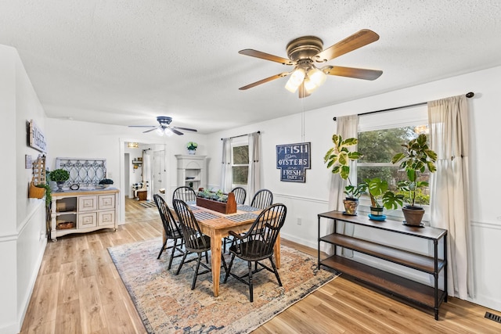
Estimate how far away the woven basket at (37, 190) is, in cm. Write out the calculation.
Opposite edges: (32, 181), (32, 198)
Real span ≈ 18.9 cm
Span in the image = 198 − 181 = 17 px
Focal length ≈ 230 px
Distance from the camera = focal length × real span / span in the image = 230 × 18.9 / 17 = 255.7 cm
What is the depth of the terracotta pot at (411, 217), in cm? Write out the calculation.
Opposite edges: (402, 211), (424, 211)
Real span ≈ 25.3 cm
Span in the image = 424 − 402 = 22 px
Distance from the camera = focal length × real span / span in the image = 230 × 25.3 / 22 = 264.5 cm
